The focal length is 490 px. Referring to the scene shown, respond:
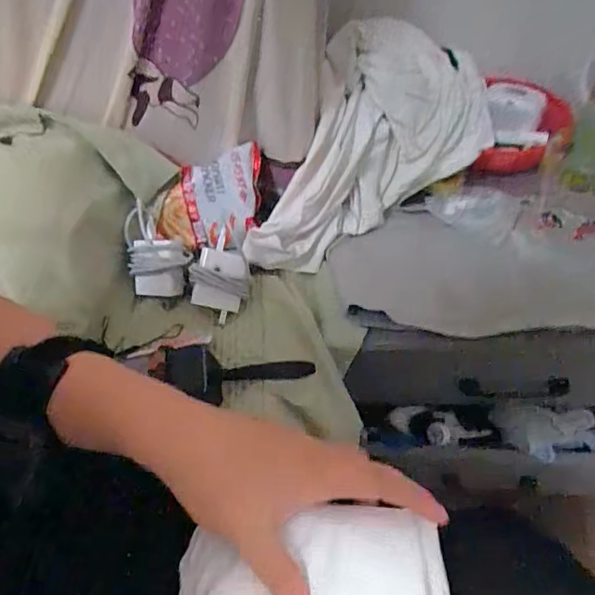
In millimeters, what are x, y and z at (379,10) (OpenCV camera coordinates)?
(87, -306, 525)

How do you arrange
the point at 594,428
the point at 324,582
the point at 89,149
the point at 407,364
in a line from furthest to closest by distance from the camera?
the point at 594,428 → the point at 407,364 → the point at 89,149 → the point at 324,582

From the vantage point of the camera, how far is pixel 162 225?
567 millimetres

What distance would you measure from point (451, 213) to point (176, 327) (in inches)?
14.09

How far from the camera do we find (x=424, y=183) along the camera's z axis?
0.62 metres

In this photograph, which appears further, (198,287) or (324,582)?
(198,287)

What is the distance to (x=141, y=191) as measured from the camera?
0.54 metres

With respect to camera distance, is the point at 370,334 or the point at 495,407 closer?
the point at 370,334

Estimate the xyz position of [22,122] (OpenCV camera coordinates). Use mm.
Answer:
(-287, -183, 514)

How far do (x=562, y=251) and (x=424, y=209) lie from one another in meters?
0.17

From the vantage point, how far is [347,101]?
23.77 inches

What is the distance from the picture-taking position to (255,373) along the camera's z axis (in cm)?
50.0

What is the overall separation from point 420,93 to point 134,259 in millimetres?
378

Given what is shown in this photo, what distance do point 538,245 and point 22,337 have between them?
1.678 feet

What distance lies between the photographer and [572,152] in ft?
1.79

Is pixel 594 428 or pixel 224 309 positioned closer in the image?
pixel 224 309

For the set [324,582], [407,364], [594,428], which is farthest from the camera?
[594,428]

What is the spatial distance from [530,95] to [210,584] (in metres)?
0.68

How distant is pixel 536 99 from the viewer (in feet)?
2.17

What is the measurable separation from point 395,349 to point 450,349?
60mm

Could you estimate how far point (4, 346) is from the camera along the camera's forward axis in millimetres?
290

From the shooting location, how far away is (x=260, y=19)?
0.54 m

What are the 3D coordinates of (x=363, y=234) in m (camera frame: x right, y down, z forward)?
(0.082, -0.078, 0.611)
